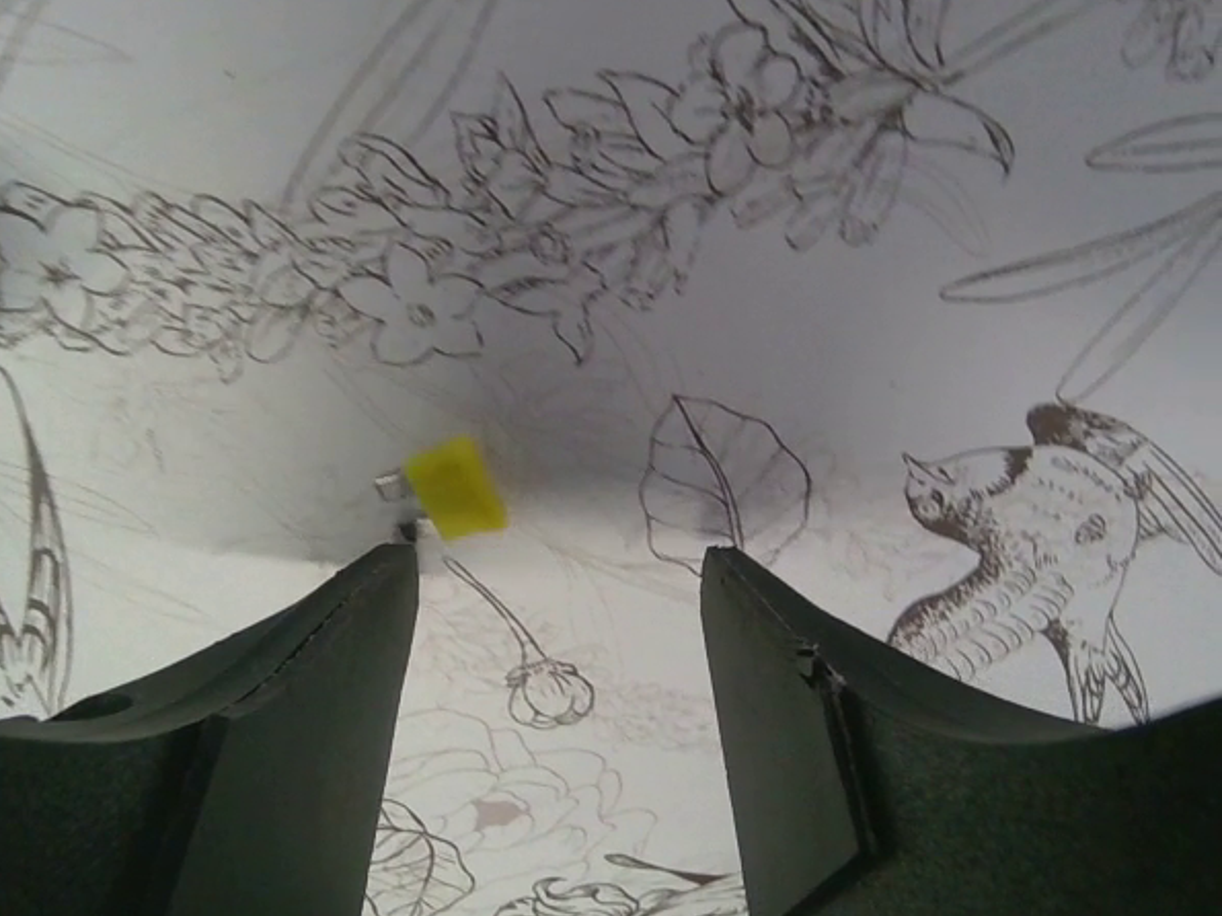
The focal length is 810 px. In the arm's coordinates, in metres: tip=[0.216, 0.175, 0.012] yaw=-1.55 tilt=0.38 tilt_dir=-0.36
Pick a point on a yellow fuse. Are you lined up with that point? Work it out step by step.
Yellow fuse: pixel (448, 477)
Going straight down, the gripper lands at: (536, 544)
Error right in the image ≈ -0.015 m
Error up in the image ≈ 0.016 m
Image right, in the arm's axes = (cos(yaw), sin(yaw)) = (cos(-1.55), sin(-1.55)) = (0.021, -1.000)
Image up, in the arm's axes = (-sin(yaw), cos(yaw)) = (1.000, 0.021)
Move = error right × image right + error up × image up = -0.015 × (0.021, -1.000) + 0.016 × (1.000, 0.021) = (0.016, 0.015) m
Target = tip + move = (0.216, 0.175) + (0.016, 0.015) = (0.232, 0.190) m
Distance to move = √(0.016² + 0.015²) = 0.022 m
Lined up (within 0.02 m)? 0.022 ≥ 0.02, so no
